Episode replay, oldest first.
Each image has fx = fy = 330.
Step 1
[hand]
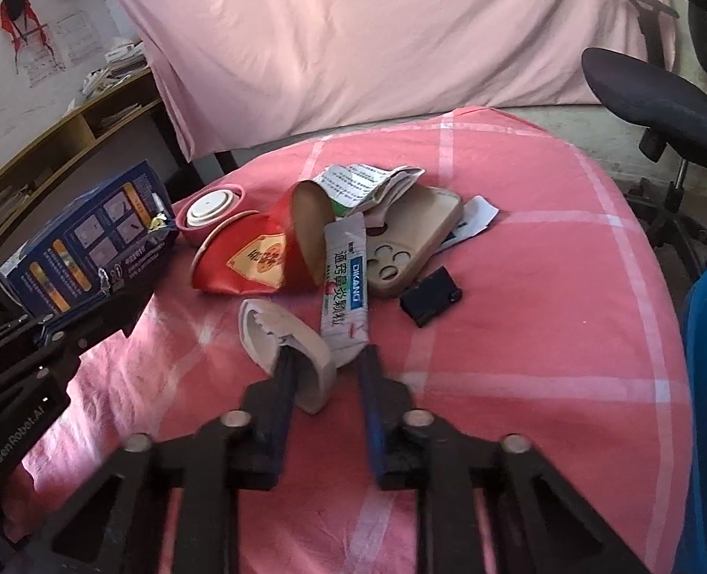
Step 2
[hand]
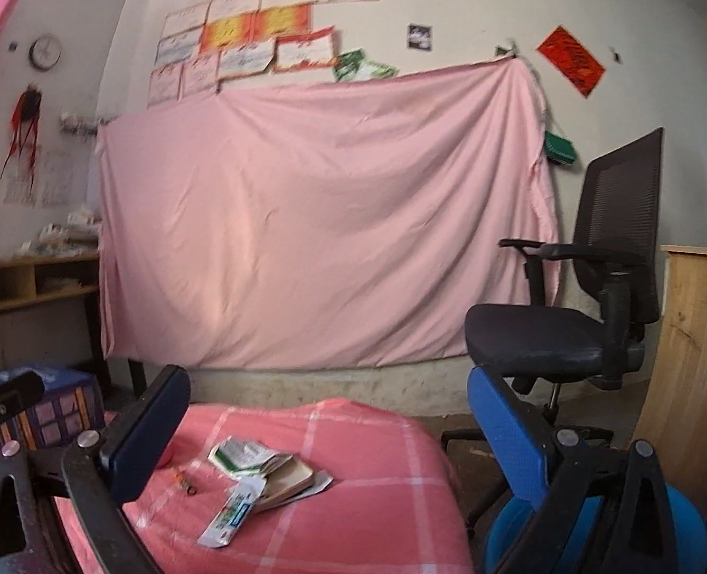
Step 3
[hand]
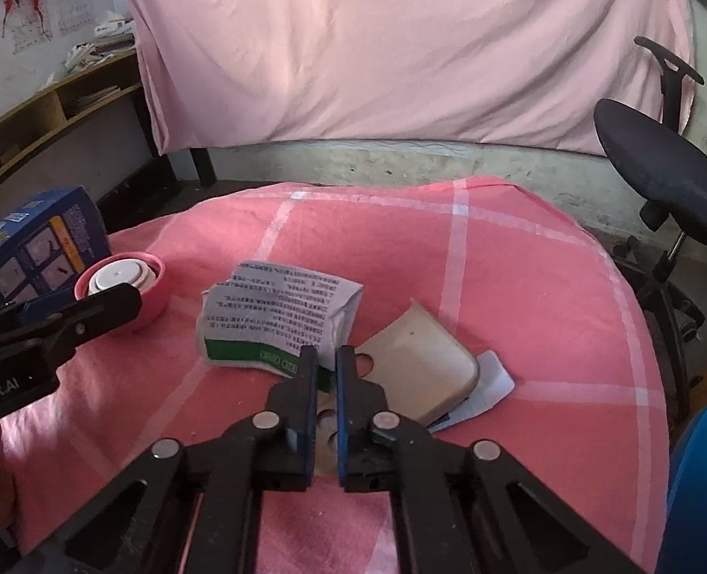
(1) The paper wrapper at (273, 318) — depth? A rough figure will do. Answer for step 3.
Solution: about 13 cm
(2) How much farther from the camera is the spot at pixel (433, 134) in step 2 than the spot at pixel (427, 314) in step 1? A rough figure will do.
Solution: 94 cm
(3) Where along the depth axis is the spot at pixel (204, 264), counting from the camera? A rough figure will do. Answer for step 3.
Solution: about 18 cm
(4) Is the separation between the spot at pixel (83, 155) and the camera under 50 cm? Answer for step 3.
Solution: no
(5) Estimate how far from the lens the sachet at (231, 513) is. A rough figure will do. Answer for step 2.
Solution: about 19 cm
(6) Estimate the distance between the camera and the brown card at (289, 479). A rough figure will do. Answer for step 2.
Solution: about 25 cm
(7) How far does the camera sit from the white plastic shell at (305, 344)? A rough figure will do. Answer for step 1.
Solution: about 11 cm
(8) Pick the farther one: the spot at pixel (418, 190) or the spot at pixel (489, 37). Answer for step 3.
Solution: the spot at pixel (489, 37)
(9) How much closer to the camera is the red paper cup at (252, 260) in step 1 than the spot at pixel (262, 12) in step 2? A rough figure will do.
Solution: 91 cm
